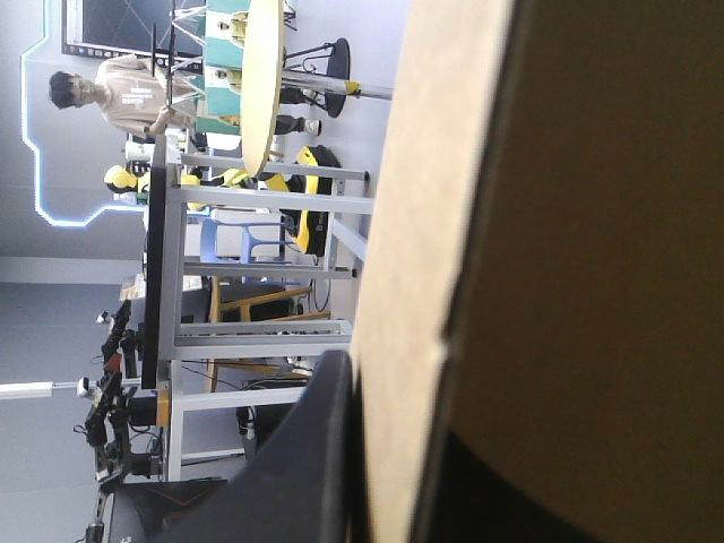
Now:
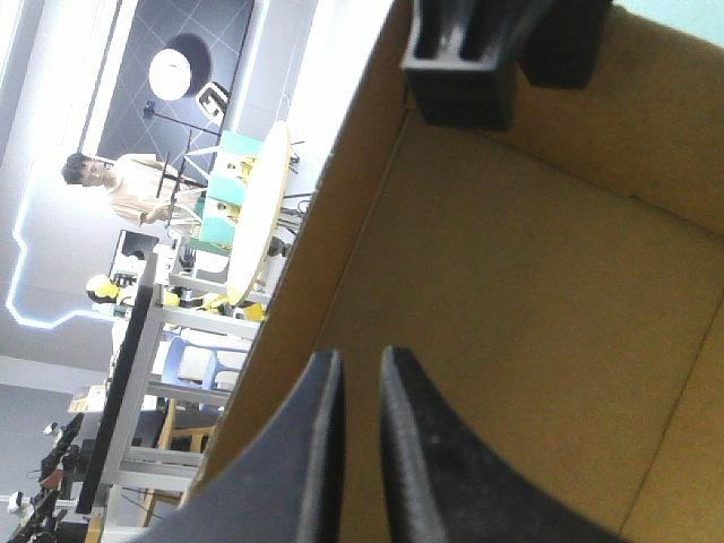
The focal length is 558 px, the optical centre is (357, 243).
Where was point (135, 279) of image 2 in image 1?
[149, 164]
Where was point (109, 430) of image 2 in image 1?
[155, 311]
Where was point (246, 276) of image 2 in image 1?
[260, 143]
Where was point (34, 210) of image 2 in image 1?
[37, 114]
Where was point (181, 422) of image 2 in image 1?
[227, 296]
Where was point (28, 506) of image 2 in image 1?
[96, 388]
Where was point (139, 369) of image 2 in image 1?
[171, 250]
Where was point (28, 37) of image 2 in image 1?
out of view
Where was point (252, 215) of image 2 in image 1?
[255, 77]
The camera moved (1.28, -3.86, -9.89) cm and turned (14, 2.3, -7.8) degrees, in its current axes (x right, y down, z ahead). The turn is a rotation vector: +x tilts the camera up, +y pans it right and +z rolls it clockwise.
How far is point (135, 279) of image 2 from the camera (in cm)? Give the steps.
Match in image 1: (149, 164)
Lens distortion: small
Without the rotation = (149, 164) rotated by (-14, -2.3, 7.8) degrees = (129, 271)
Shift in y = 271 − 279 = -8 px, too small to triangulate
Estimated depth ≈ 272.4 cm
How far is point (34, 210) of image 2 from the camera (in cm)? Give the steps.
Match in image 1: (37, 114)
Lens distortion: small
Without the rotation = (37, 114) rotated by (-14, -2.3, 7.8) degrees = (30, 208)
Shift in x = 30 − 34 = -4 px, too small to triangulate
Estimated depth ≈ 530.6 cm
